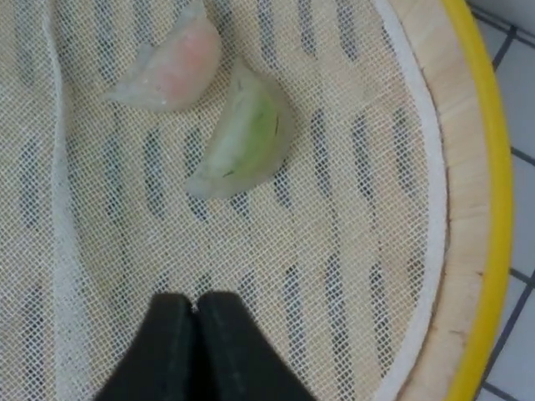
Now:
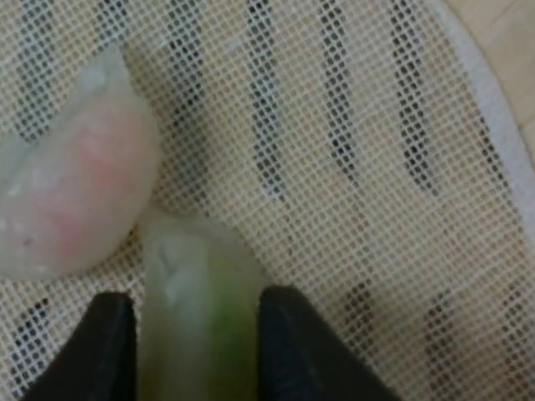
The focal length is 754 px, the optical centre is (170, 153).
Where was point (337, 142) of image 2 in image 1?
[304, 33]
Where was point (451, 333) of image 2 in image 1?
[364, 125]
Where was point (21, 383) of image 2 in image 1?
[149, 162]
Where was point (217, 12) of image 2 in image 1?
out of view
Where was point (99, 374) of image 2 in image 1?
on the gripper
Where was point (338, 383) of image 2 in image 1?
on the gripper
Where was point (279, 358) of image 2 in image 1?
on the gripper
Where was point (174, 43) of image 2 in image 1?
out of view
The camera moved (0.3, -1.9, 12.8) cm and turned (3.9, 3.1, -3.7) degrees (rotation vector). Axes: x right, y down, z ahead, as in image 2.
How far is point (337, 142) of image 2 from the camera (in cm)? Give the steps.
In image 1: (304, 33)
Lens distortion: small
With the camera's turn undone = (304, 33) rotated by (-3.9, -3.1, 3.7) degrees = (267, 93)
Disparity in x = 267 − 337 = -70 px
Pixels from centre = 267 − 170 = 97 px
Depth = (focal length × move right − pixels from centre × move ahead) / disparity = (754 × 0.3 − 97 × 12.8) / (-70) = (226.2 − 1241.6) / (-70) = -1015.4 / (-70) = 14.5 cm
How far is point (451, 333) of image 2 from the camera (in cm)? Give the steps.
In image 1: (364, 125)
Lens distortion: small
With the camera's turn undone = (364, 125) rotated by (-3.9, -3.1, 3.7) degrees = (321, 187)
Disparity in y = 187 − 333 = -146 px
Pixels from centre = 187 − 153 = 34 px
Depth = (focal length × move down − pixels from centre × move ahead) / disparity = (754 × (-1.9) − 34 × 12.8) / (-146) = (-1432.6 − 435.2) / (-146) = -1867.8 / (-146) = 12.8 cm
